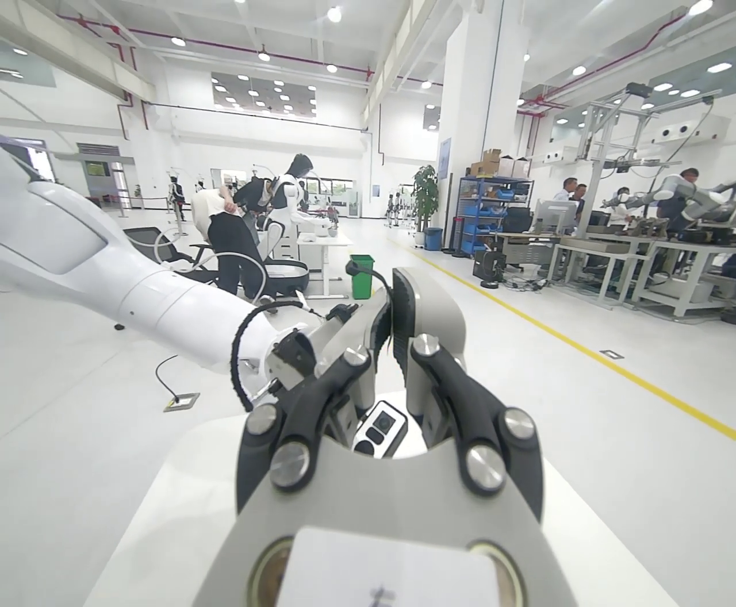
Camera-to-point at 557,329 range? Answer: 2.47m
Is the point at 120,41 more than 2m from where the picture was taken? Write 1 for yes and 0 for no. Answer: 1
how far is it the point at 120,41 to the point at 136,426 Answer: 8.04m
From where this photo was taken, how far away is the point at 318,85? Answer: 6.57m
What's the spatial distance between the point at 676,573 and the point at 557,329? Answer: 1.86m
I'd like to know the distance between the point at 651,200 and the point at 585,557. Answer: 3.84m
